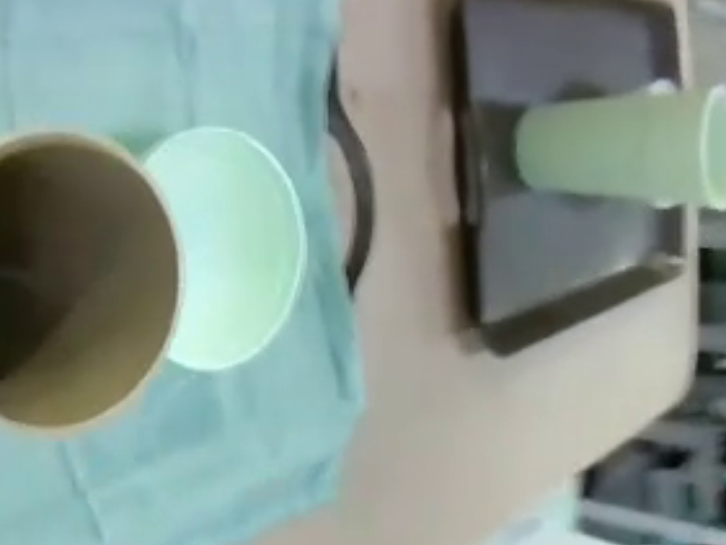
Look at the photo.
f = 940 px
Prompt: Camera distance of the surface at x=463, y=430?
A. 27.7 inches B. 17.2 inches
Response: A. 27.7 inches

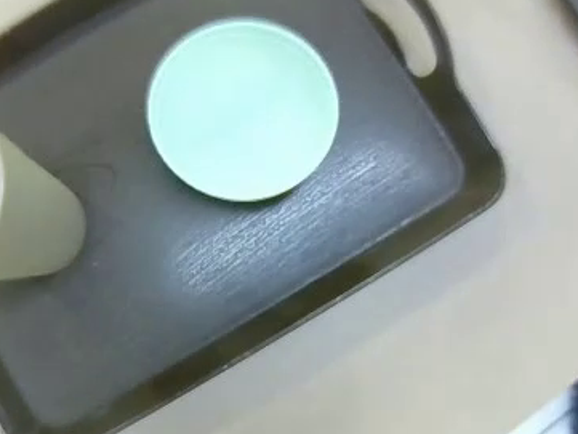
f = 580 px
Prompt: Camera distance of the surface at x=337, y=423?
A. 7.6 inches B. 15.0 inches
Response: B. 15.0 inches

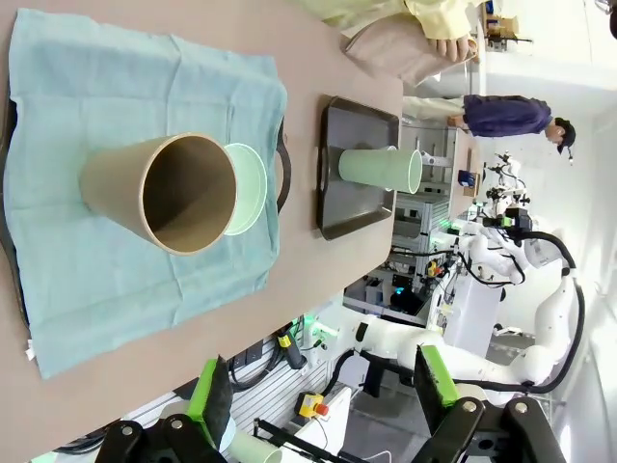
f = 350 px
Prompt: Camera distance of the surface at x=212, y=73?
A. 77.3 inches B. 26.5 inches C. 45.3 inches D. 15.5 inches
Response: D. 15.5 inches

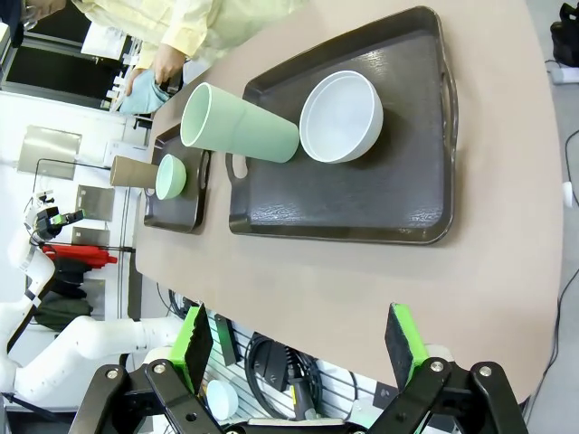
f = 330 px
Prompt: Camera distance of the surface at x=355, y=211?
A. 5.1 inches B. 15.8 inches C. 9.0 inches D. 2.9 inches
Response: B. 15.8 inches

